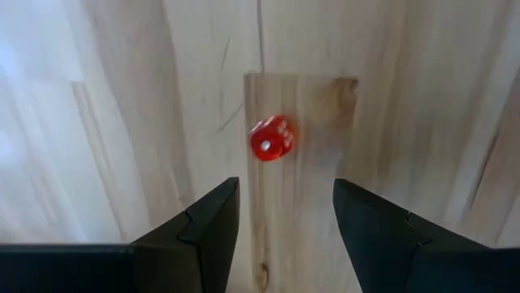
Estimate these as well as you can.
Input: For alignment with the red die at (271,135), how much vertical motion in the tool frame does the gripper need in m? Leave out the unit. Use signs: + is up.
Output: +0.025
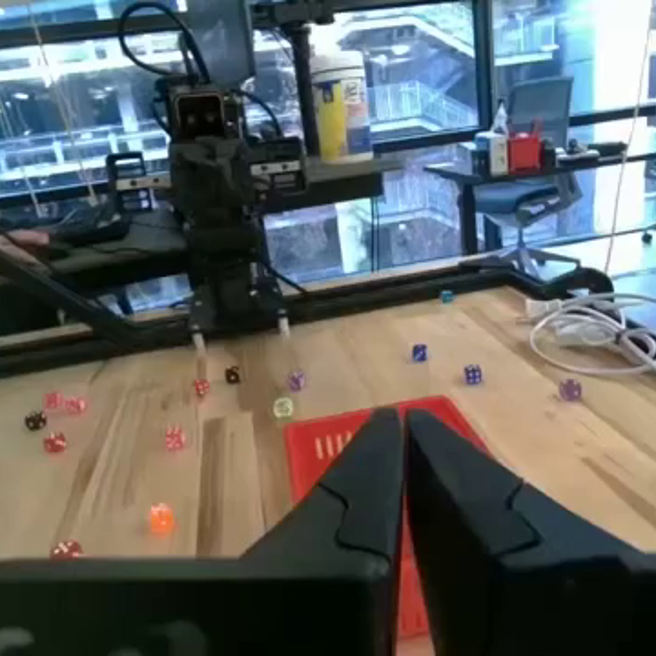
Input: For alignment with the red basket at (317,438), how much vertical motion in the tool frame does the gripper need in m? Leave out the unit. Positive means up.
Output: -0.150
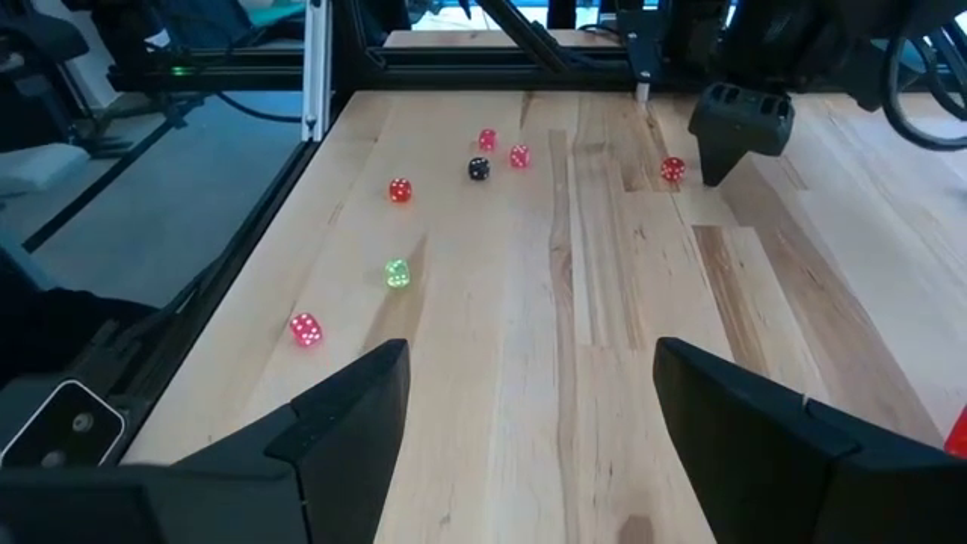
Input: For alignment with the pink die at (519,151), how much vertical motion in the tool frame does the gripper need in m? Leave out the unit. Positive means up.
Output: +0.005
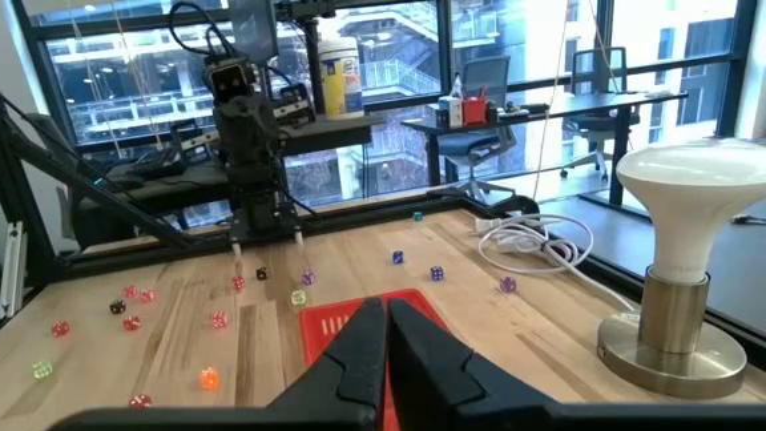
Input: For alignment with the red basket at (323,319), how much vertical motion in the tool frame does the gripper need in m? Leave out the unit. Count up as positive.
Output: -0.149
